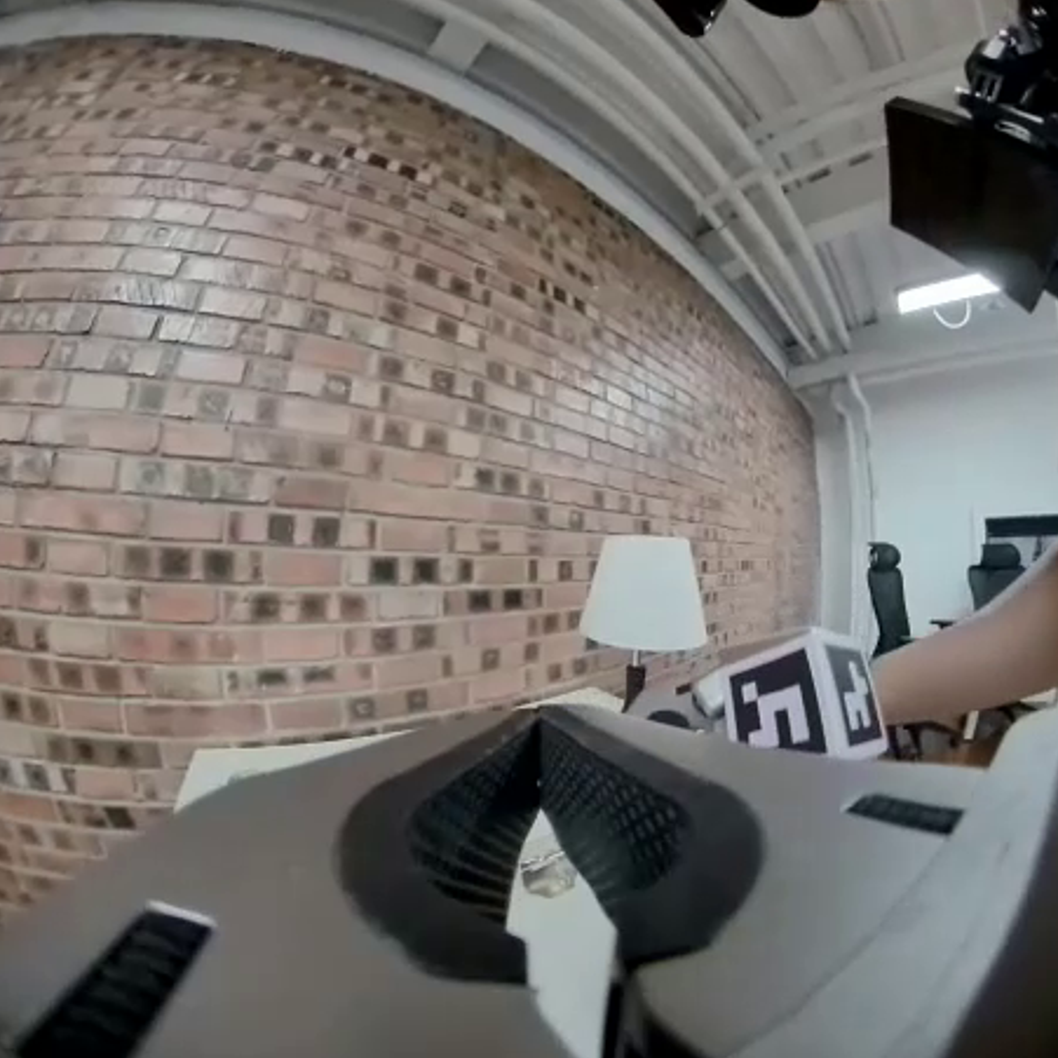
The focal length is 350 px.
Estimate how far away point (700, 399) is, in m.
1.183
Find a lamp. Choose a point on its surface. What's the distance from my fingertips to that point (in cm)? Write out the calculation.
Where the fingertips would meet: pixel (539, 694), depth ≈ 11.0 cm
Lamp: pixel (646, 589), depth ≈ 51.6 cm
Ahead = object depth - fingertip depth = 51.6 - 11.0 = 40.6 cm
Right of the fingertips ≈ 19.2 cm
Down from the fingertips ≈ 3.4 cm
Straight-line distance = √(ahead² + right² + down²) = √(40.6² + 19.2² + 3.4²) = 45.0 cm
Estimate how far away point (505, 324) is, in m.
0.717
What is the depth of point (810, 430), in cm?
230.7
